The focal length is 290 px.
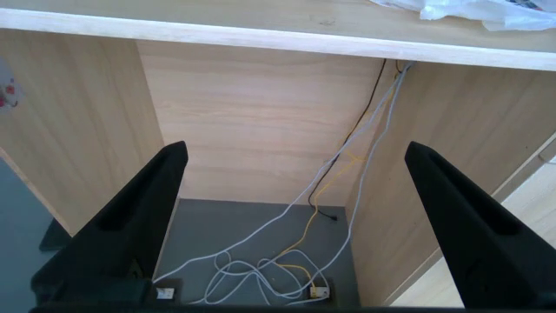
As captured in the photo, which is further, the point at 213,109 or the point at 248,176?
the point at 248,176

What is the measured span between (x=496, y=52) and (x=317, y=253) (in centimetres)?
101.5

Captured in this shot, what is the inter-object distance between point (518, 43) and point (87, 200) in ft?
2.503

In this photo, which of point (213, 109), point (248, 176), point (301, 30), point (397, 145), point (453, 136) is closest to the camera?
point (301, 30)

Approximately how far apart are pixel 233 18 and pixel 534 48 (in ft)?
0.912

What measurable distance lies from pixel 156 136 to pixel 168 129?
0.050 metres

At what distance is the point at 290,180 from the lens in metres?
1.192

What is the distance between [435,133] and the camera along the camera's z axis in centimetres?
66.5

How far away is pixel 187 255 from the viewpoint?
1.134 meters

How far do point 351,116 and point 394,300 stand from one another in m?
0.560

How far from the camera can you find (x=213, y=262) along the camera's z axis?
44.20 inches

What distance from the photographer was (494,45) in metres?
0.270

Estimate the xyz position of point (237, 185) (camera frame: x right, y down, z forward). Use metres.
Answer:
(-0.178, 0.096, 1.222)

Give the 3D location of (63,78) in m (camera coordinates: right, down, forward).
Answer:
(-0.406, -0.158, 0.545)

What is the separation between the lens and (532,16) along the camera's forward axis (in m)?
0.283

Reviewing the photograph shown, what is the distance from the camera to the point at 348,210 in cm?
124.1

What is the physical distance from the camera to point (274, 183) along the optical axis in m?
1.208

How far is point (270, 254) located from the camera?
1.154m

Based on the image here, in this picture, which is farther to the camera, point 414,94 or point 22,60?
point 414,94

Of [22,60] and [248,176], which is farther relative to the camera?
[248,176]

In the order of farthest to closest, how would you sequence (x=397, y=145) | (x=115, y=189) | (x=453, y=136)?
(x=397, y=145) > (x=115, y=189) > (x=453, y=136)

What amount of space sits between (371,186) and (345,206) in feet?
1.029

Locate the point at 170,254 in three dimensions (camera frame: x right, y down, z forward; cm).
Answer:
(-42.5, 35.5, 113.3)
